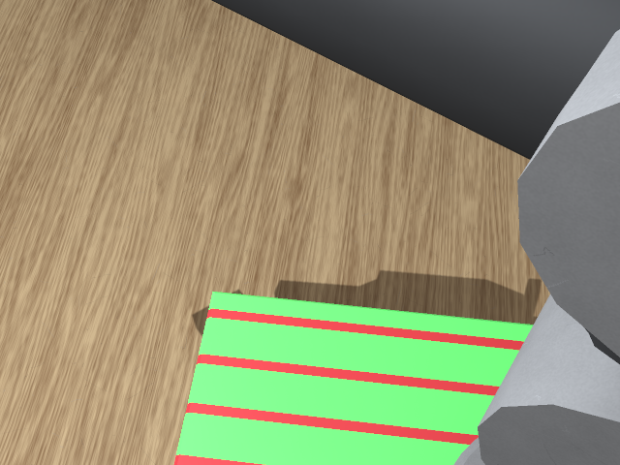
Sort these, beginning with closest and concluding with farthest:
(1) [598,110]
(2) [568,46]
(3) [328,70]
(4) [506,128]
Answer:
(1) [598,110], (2) [568,46], (4) [506,128], (3) [328,70]

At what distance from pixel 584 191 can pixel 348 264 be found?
1.15m

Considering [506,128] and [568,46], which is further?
[506,128]

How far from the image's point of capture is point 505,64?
19.6 cm

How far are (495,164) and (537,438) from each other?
1.21 m

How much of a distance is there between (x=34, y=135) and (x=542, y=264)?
1381mm

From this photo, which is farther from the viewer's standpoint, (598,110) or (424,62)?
(424,62)

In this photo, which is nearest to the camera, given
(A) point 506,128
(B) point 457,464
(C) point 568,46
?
(C) point 568,46

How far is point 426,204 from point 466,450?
985mm

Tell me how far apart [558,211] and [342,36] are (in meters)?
0.07

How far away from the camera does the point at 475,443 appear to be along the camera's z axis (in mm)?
420

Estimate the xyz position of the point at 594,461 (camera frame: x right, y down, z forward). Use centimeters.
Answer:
(7.5, 6.1, 24.5)

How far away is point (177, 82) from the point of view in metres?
1.54

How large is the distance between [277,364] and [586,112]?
1.109 ft

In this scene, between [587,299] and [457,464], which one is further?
[457,464]

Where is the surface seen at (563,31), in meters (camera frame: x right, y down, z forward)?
(0.051, -0.041, 0.187)

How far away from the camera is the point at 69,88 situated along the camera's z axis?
1538 mm

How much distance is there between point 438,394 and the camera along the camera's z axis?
47.0 cm

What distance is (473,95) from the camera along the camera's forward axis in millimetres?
206

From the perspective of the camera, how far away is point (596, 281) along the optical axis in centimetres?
19.2

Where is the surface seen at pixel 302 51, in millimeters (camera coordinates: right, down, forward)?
(-12, -309, 1584)

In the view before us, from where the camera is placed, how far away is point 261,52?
1.58 meters

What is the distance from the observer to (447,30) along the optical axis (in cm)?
20.3
